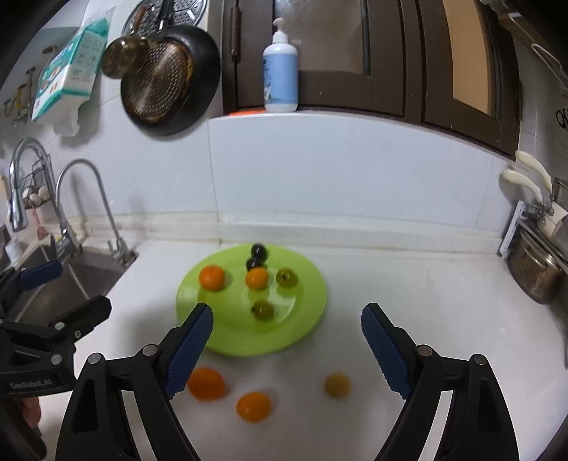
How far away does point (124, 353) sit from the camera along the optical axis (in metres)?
0.21

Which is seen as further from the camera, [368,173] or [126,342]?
[368,173]

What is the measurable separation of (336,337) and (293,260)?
0.15 meters

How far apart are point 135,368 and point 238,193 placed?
367mm

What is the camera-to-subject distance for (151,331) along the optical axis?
0.24 metres

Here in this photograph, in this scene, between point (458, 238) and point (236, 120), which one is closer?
point (236, 120)

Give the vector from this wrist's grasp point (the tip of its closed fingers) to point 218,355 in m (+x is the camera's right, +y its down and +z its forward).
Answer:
(-0.083, 0.097, 0.100)

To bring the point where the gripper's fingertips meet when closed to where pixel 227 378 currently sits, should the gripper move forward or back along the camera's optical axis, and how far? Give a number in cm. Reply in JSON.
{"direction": "forward", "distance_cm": 7.4}

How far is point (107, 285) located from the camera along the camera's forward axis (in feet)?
1.06

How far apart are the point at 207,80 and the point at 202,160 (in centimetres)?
14.9

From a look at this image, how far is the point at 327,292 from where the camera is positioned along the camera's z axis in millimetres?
319

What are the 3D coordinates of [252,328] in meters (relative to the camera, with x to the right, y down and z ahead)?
(-0.044, 0.108, 0.259)

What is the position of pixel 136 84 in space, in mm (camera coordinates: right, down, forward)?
(-265, -279, 235)

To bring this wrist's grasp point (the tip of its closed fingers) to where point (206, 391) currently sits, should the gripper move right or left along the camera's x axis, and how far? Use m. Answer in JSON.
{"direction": "left", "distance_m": 0.079}

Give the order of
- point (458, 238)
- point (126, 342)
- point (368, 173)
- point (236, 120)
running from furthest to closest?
point (458, 238)
point (368, 173)
point (236, 120)
point (126, 342)

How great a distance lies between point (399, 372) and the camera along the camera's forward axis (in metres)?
0.06

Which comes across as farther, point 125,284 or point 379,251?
point 379,251

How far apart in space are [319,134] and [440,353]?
37.3 cm

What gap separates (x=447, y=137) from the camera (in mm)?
286

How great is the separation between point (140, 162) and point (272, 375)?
18.06 inches

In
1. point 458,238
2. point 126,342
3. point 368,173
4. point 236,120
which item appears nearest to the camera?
point 126,342

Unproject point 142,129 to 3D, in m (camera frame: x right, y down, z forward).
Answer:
(-0.276, -0.219, 0.307)

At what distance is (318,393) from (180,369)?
181mm

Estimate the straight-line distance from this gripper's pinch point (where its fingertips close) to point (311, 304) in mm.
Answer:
161

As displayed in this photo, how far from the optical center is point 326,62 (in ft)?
1.01

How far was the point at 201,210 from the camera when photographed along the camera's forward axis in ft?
1.38

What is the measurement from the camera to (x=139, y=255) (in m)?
0.40
